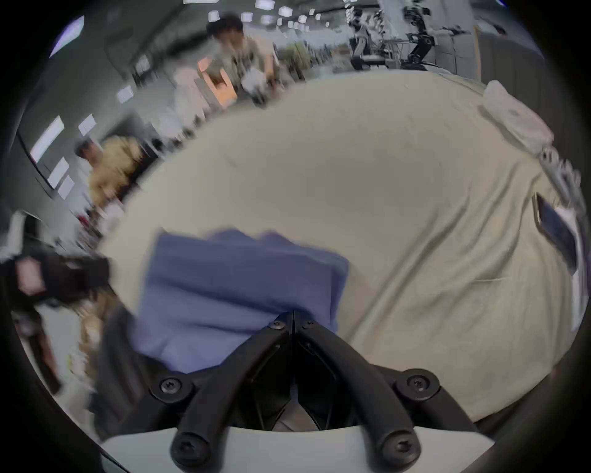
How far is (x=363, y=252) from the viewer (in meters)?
0.140

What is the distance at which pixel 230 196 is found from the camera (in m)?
0.244

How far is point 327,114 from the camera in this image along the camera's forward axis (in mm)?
298

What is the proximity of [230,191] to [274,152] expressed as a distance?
99 millimetres

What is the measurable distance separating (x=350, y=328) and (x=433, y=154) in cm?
23.2

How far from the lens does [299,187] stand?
0.676ft

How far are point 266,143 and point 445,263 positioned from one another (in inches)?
13.07

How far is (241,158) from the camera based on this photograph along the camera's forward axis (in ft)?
0.987

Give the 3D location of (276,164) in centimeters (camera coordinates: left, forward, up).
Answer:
(2.9, 24.9, 10.9)

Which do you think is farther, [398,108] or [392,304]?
[398,108]

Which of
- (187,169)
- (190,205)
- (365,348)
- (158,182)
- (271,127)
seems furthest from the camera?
(158,182)

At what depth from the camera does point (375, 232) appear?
0.146 meters

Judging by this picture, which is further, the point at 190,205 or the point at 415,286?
the point at 190,205

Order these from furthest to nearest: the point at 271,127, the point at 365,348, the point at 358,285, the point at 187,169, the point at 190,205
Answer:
1. the point at 187,169
2. the point at 271,127
3. the point at 190,205
4. the point at 358,285
5. the point at 365,348

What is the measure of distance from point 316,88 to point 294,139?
0.364 meters

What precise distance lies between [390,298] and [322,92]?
55.0 cm

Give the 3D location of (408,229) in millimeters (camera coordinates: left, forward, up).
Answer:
(-101, 137, 6)

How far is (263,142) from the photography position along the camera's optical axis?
0.307 meters

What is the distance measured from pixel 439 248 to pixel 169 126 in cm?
125.9

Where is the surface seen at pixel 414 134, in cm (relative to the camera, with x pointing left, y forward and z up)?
(-18.0, 19.7, 15.7)

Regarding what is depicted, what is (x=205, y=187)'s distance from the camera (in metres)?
0.289

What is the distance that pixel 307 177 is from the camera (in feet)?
0.693

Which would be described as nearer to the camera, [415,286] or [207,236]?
[415,286]
